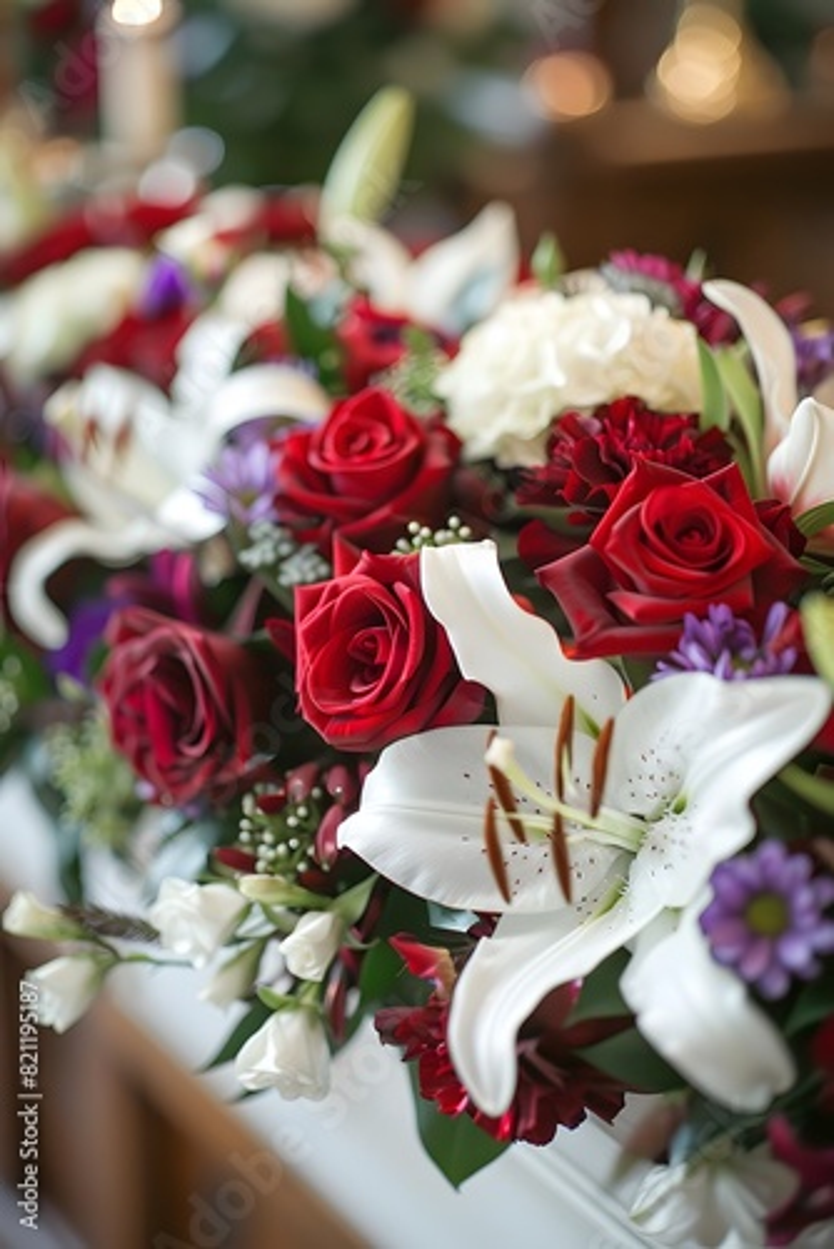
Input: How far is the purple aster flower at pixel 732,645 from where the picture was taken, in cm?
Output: 73.1 centimetres
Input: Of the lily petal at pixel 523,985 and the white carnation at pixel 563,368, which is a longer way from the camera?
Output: The white carnation
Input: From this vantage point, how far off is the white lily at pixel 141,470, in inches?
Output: 42.8 inches
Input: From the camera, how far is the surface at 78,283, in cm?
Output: 134.6 centimetres
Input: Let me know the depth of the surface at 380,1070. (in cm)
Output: 96.2 centimetres
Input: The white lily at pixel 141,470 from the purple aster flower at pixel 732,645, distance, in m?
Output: 0.430 metres
